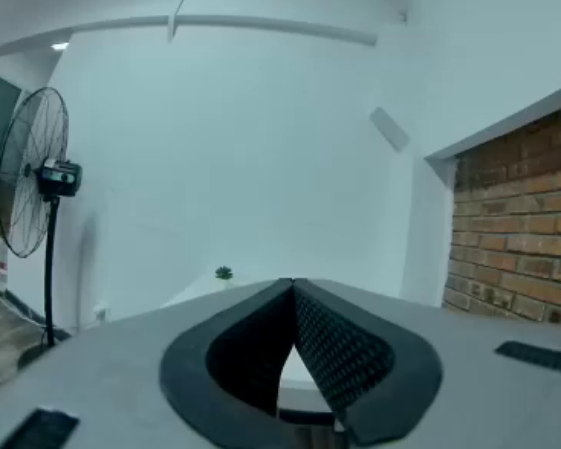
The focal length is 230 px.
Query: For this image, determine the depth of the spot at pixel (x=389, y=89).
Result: 848 millimeters
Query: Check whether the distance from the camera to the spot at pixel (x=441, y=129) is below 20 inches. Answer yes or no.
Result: no
